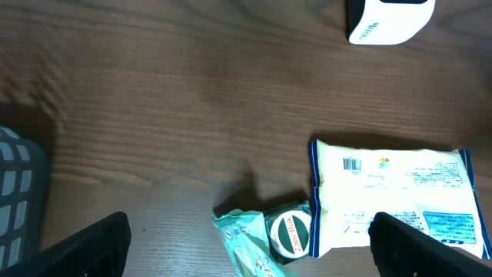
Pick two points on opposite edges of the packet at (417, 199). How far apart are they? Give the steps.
Real size ~ 19.7 cm
Opposite edges: (313, 198), (476, 200)
Size in the image = sqrt((476 - 313)**2 + (200 - 198)**2) = 163 px
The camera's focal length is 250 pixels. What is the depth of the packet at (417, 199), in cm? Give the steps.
Depth = focal length * real size / size in the image = 250 * 19.7 / 163 = 30.2 cm
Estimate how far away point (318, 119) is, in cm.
33.5
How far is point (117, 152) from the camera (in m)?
0.305
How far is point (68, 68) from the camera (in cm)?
30.7
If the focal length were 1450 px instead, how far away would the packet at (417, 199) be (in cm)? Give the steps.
Depth = focal length * real size / size in the image = 1450 * 19.7 / 163 = 175.2 cm
